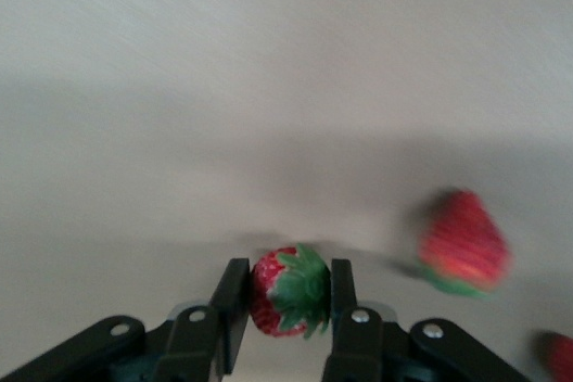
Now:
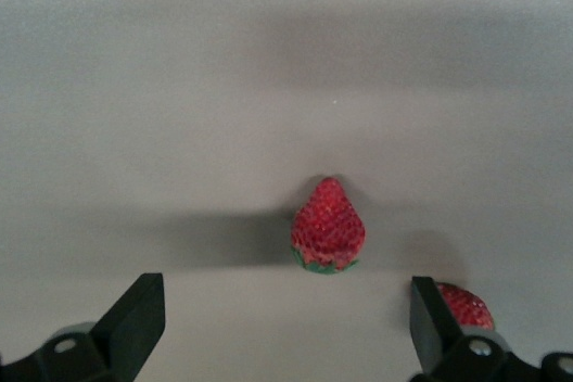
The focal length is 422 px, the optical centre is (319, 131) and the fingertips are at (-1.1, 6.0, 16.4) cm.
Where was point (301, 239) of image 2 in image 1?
[439, 248]
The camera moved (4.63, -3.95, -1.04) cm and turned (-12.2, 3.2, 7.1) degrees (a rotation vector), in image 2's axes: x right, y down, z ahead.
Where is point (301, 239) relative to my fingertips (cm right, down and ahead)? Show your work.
In image 1: (439, 248)
Lens distortion: small
Corrected for the turn = (439, 248) rotated by (12.2, -3.2, -7.1) degrees = (418, 141)
Parallax in x = 418 - 301 = 117 px
Pixels from centre = 418 - 319 = 99 px
Depth = (focal length * move right - pixels from centre * move ahead) / parallax = (422 * 4.63 - 99 * (-1.04)) / 117 = (1953.86 - (-102.96)) / 117 = 2056.82 / 117 = 17.6 cm
Right of the camera = (x - centre x) * depth / focal length = (301 - 319) * 17.6 / 422 = -0.8 cm
Down from the camera = (y - centre y) * depth / focal length = (239 - 131) * 17.6 / 422 = 4.5 cm
From the fingertips = (right, down, depth) - fingertips = (-0.8, 4.5, 17.6) - (-1.1, 6.0, 16.4) = (0.3, -1.5, 1.2) cm
Between the fingers? maybe
